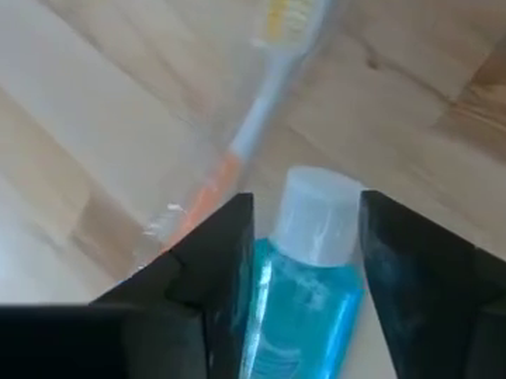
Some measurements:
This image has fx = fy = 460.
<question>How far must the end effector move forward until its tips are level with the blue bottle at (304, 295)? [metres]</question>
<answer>0.007 m</answer>
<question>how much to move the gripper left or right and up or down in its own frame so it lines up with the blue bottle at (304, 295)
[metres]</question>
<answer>0.001 m left, then 0.032 m down</answer>
